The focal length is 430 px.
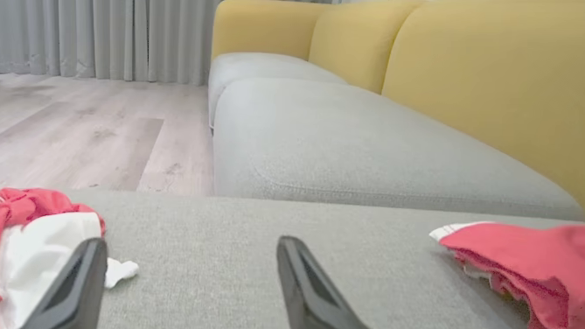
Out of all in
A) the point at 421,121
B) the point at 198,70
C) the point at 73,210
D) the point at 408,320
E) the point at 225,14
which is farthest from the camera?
the point at 198,70

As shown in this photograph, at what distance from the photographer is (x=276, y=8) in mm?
2874

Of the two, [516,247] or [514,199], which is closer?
[516,247]

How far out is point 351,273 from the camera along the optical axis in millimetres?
341

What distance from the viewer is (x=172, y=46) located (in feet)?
11.848

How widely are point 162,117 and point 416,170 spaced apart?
1.929 meters

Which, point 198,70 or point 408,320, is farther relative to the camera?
point 198,70

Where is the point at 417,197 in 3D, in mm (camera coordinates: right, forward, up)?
(185, 708, -53)

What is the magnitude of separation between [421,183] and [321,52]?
1.999 metres

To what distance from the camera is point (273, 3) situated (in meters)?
2.898

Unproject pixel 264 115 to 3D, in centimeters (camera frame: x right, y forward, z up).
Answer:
(-6.7, 102.5, 11.4)

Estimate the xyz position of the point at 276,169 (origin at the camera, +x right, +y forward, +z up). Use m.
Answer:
(-0.027, 0.712, -0.008)

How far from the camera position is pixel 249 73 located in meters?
1.787

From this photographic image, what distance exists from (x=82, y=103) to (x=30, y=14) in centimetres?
140.3

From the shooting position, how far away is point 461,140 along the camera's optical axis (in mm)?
1007

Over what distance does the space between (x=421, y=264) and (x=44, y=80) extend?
355.3 centimetres

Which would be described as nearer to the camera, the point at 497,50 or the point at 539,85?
the point at 539,85

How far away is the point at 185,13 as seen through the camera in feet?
11.683

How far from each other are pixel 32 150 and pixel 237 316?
5.583ft

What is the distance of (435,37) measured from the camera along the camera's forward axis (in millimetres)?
1465

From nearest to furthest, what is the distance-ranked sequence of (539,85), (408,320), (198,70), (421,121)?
(408,320) → (539,85) → (421,121) → (198,70)

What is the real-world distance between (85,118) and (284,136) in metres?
1.763

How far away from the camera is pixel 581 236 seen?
35.9 centimetres
